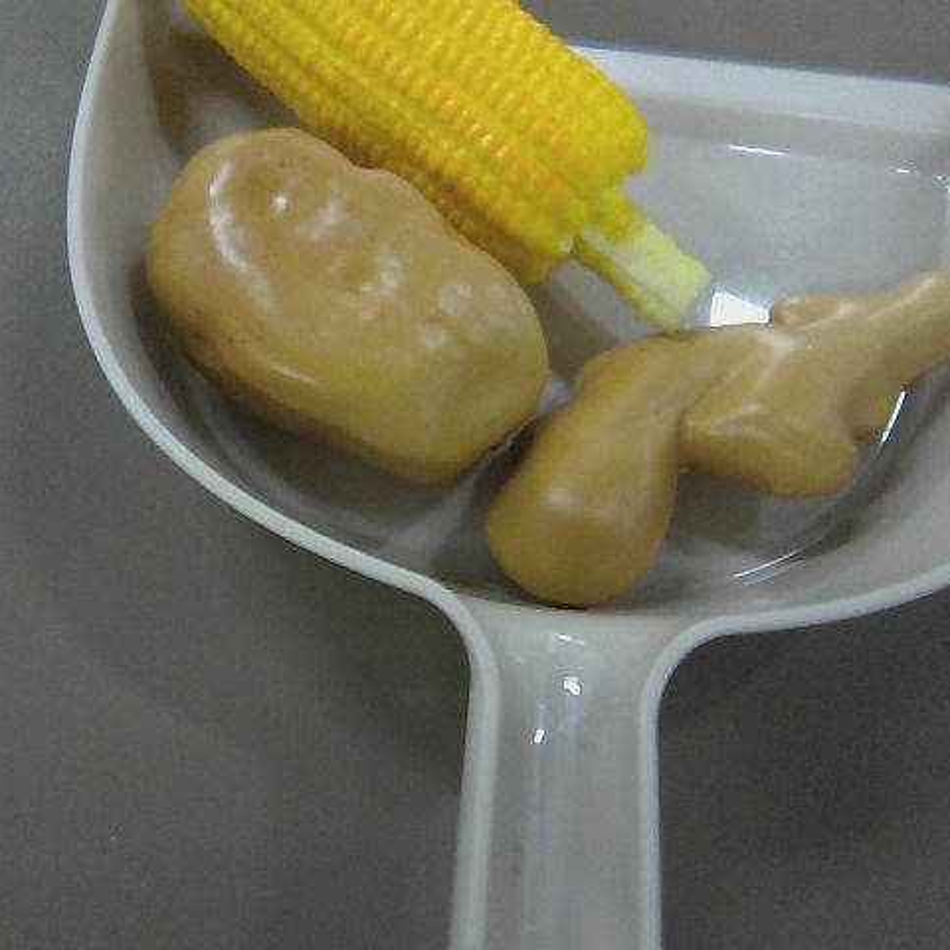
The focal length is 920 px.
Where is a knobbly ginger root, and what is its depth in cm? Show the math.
Location: (764, 404)
Edge pixels: (699, 332), (777, 494)
Size in pixels = √((777 - 699)² + (494 - 332)²) = 180 px
Real size ≈ 4.0 cm
Distance from the camera = focal length · real size / size in pixels = 920 · 4.0 / 180 = 20.4 cm
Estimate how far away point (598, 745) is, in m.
0.15
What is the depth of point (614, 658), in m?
0.16
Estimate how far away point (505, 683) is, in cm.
15.6
